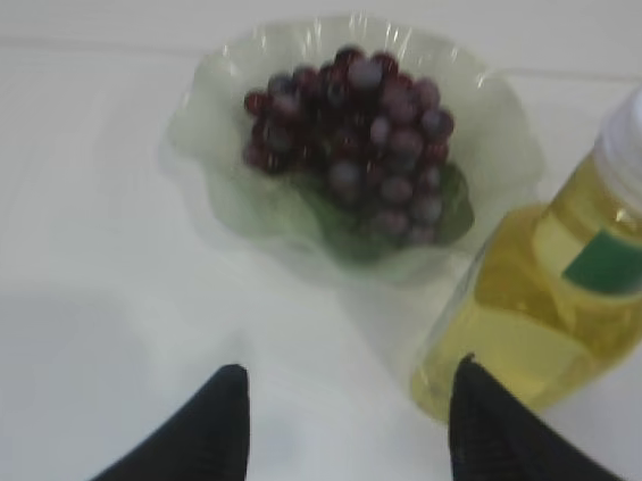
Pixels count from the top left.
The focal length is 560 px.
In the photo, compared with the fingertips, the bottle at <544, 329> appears higher.
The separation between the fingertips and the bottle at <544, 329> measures 4 inches.
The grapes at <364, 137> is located 9 inches from the end effector's fingertips.
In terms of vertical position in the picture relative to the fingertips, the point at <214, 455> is further down.
